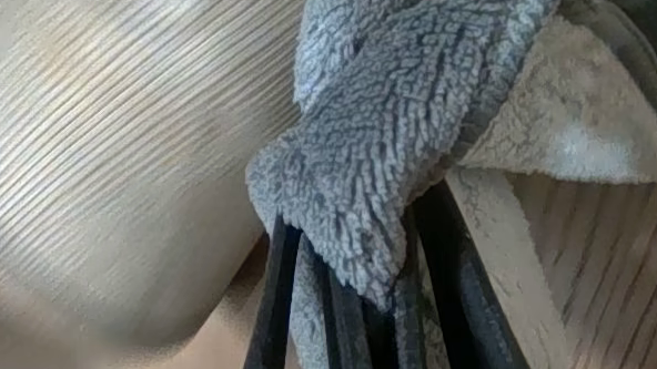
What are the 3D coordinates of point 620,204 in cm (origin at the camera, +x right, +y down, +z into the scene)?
(9.2, 0.7, 23.2)

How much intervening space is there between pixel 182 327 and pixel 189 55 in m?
0.167

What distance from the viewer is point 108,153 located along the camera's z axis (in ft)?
0.866

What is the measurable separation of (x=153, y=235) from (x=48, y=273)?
5.7cm

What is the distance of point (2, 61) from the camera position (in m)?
0.249

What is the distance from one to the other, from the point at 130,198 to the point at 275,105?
0.075 metres

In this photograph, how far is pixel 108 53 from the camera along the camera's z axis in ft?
0.781

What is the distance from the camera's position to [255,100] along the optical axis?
0.244 metres

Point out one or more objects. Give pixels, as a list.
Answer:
- cloth (433, 77)

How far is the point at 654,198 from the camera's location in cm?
22.5

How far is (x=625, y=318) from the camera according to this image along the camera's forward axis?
242 mm

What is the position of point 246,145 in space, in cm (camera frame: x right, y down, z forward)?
(-3.0, -1.3, 25.9)

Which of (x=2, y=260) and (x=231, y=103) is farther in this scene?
(x=2, y=260)

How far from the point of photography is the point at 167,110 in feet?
0.816

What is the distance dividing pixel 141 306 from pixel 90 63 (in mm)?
130

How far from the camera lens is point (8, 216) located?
0.293 metres
